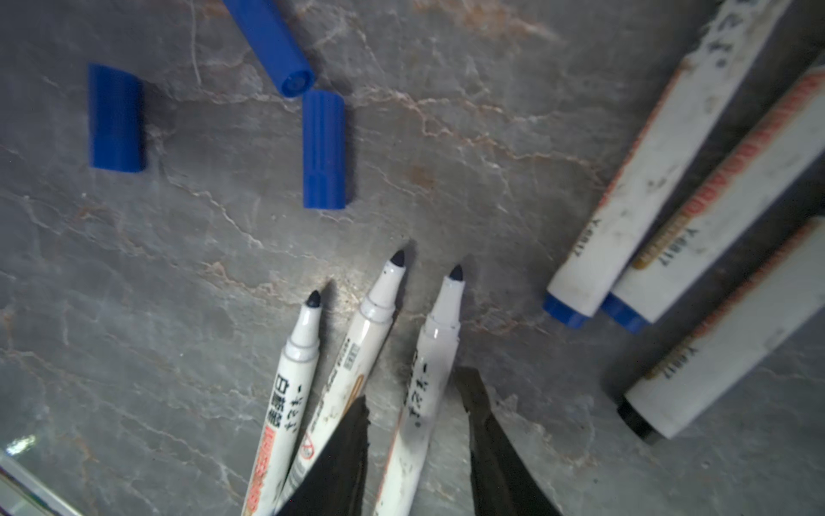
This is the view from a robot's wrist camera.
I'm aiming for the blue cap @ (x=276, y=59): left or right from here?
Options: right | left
left
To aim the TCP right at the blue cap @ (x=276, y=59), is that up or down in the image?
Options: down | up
up
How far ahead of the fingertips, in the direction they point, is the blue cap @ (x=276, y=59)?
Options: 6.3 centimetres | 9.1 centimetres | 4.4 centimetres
4.4 centimetres
